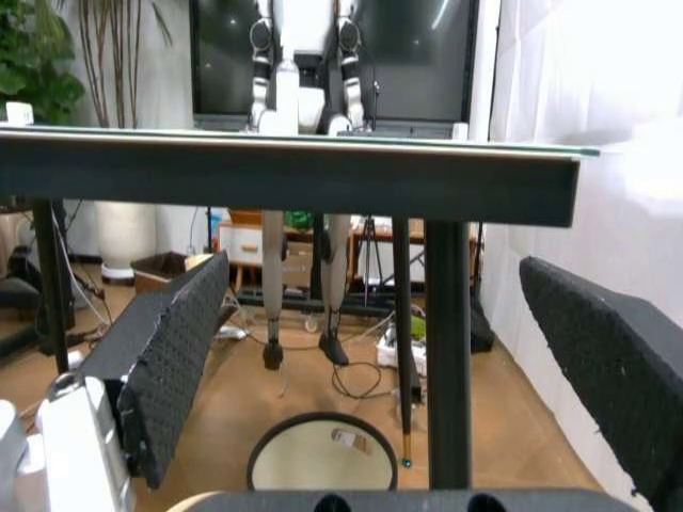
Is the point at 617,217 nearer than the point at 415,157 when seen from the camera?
No

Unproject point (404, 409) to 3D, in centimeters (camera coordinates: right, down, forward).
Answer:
(21.0, 37.1, 111.4)

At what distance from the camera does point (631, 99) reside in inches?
36.55

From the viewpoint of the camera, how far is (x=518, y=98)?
166.2 centimetres

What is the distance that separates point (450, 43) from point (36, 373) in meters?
2.620

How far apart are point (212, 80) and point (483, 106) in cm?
189.3

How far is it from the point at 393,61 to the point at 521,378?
1631 mm

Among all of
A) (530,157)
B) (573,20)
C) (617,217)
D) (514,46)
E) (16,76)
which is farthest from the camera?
(16,76)

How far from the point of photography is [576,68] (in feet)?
3.868

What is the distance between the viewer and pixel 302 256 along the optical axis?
2300 mm

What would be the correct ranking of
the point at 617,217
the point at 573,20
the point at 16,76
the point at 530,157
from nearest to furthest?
the point at 530,157 < the point at 617,217 < the point at 573,20 < the point at 16,76

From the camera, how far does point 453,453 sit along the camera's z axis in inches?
14.81

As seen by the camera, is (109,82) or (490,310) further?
(109,82)

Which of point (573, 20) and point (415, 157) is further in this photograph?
point (573, 20)

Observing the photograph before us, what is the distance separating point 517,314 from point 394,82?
4.446 ft

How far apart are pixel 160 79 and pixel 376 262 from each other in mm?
1979

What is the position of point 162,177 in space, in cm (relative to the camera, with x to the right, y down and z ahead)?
(-15.3, -5.1, 29.8)

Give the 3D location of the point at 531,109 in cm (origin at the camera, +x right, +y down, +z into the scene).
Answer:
(84.7, -48.3, 151.9)

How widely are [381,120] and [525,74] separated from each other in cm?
96.2

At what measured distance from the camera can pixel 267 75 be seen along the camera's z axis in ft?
3.864

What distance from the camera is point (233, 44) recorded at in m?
2.456

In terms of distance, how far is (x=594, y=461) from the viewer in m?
1.109

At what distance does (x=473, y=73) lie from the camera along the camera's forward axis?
88.50 inches
